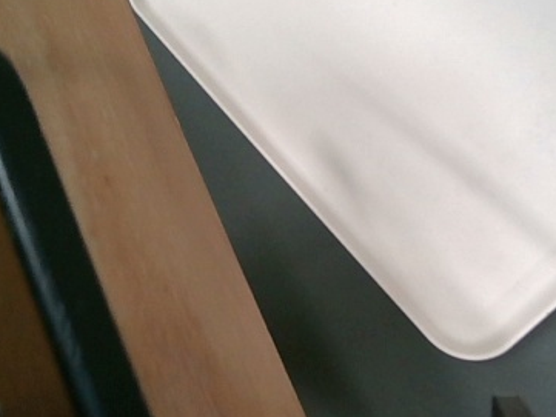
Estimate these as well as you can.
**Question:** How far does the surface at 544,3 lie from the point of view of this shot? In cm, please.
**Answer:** 30.1 cm

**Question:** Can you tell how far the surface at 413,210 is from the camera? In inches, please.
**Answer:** 13.9 in

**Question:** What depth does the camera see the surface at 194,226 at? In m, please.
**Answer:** 0.223 m

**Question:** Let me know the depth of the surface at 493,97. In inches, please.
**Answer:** 12.6 in

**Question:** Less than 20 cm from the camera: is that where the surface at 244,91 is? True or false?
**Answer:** False

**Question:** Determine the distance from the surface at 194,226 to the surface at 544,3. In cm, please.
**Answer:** 22.2 cm

